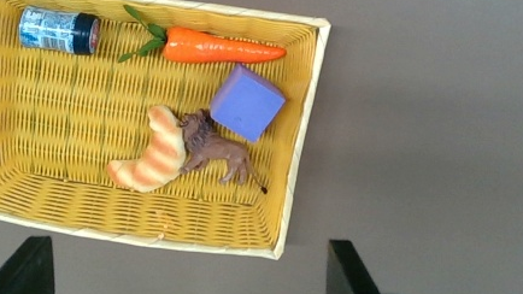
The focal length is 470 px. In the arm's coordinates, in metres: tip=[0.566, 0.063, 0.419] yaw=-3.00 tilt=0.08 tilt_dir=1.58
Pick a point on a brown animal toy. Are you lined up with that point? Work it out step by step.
Brown animal toy: at (217, 152)
Where the gripper would land: (217, 64)
Offset right in the image ≈ 0.000 m
Offset up in the image ≈ -0.109 m
Image right, in the arm's axes = (cos(yaw), sin(yaw)) = (cos(-3.00), sin(-3.00)) = (-0.990, -0.141)
Image up, in the arm's axes = (-sin(yaw), cos(yaw)) = (0.141, -0.990)
Move = offset right · image right + offset up · image up = 0.000 · (-0.990, -0.141) + (-0.109) · (0.141, -0.990) = (-0.015, 0.108) m
Target = tip + move = (0.566, 0.063) + (-0.015, 0.108) = (0.551, 0.171) m
Length of the move = √((-0.015)² + 0.108²) = 0.109 m
Lined up (within 0.02 m)? 0.109 ≥ 0.02, so no
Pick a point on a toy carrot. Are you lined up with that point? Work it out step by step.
Toy carrot: at (212, 47)
Where the gripper would land: (217, 64)
Offset right in the image ≈ -0.004 m
Offset up in the image ≈ 0.022 m
Image right, in the arm's axes = (cos(yaw), sin(yaw)) = (cos(-3.00), sin(-3.00)) = (-0.990, -0.141)
Image up, in the arm's axes = (-sin(yaw), cos(yaw)) = (0.141, -0.990)
Move = offset right · image right + offset up · image up = -0.004 · (-0.990, -0.141) + 0.022 · (0.141, -0.990) = (0.007, -0.021) m
Target = tip + move = (0.566, 0.063) + (0.007, -0.021) = (0.573, 0.042) m
Length of the move = √(0.007² + (-0.021)²) = 0.022 m
Lined up (within 0.02 m)? 0.022 ≥ 0.02, so no
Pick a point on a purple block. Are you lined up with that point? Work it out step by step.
Purple block: at (247, 101)
Where the gripper would land: (217, 64)
Offset right in the image ≈ 0.035 m
Offset up in the image ≈ -0.037 m
Image right, in the arm's axes = (cos(yaw), sin(yaw)) = (cos(-3.00), sin(-3.00)) = (-0.990, -0.141)
Image up, in the arm's axes = (-sin(yaw), cos(yaw)) = (0.141, -0.990)
Move = offset right · image right + offset up · image up = 0.035 · (-0.990, -0.141) + (-0.037) · (0.141, -0.990) = (-0.040, 0.032) m
Target = tip + move = (0.566, 0.063) + (-0.040, 0.032) = (0.526, 0.095) m
Length of the move = √((-0.040)² + 0.032²) = 0.051 m
Lined up (within 0.02 m)? 0.051 ≥ 0.02, so no
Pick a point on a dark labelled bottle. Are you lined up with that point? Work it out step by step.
Dark labelled bottle: at (58, 28)
Where the gripper would land: (217, 64)
Offset right in the image ≈ -0.174 m
Offset up in the image ≈ 0.047 m
Image right, in the arm's axes = (cos(yaw), sin(yaw)) = (cos(-3.00), sin(-3.00)) = (-0.990, -0.141)
Image up, in the arm's axes = (-sin(yaw), cos(yaw)) = (0.141, -0.990)
Move = offset right · image right + offset up · image up = -0.174 · (-0.990, -0.141) + 0.047 · (0.141, -0.990) = (0.179, -0.022) m
Target = tip + move = (0.566, 0.063) + (0.179, -0.022) = (0.745, 0.041) m
Length of the move = √(0.179² + (-0.022)²) = 0.180 m
Lined up (within 0.02 m)? 0.180 ≥ 0.02, so no
